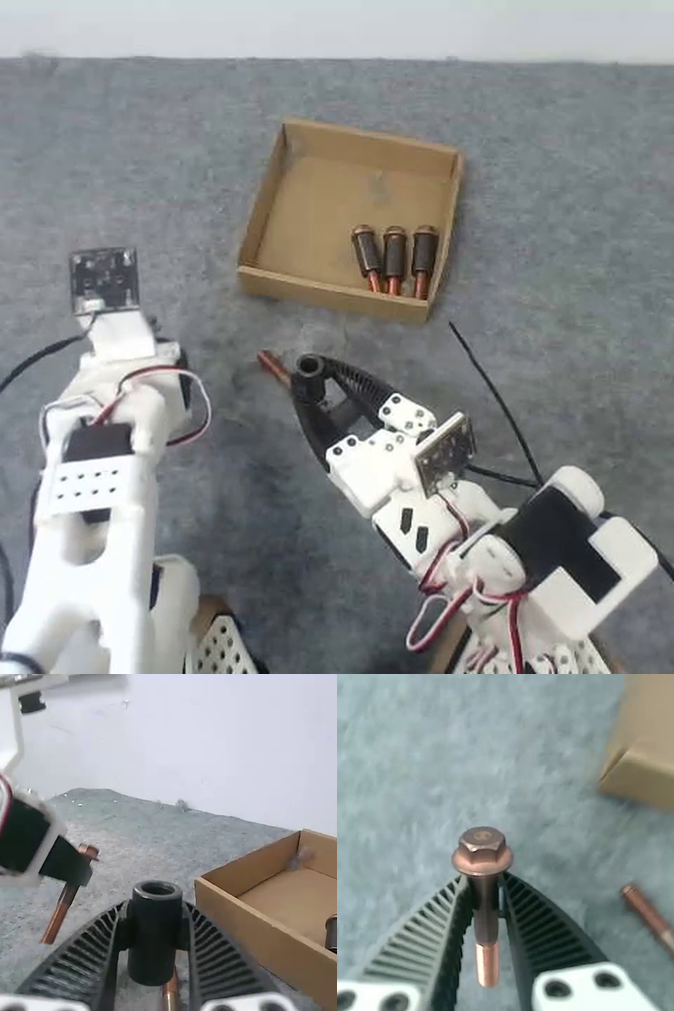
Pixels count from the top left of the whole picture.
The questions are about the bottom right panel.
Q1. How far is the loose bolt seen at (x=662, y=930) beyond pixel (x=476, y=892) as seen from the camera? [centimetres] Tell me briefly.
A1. The loose bolt seen at (x=662, y=930) is farther by 3.6 cm.

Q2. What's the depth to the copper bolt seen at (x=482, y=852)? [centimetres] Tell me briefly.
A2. Roughly 11.2 cm from the viewpoint.

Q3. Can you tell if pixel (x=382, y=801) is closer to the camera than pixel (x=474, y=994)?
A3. No.

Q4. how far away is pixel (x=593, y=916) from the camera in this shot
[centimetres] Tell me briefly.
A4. Maybe 16.3 cm.

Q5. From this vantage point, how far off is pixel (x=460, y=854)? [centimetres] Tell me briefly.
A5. I'd estimate 11.7 cm.

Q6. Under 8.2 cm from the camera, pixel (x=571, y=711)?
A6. No.

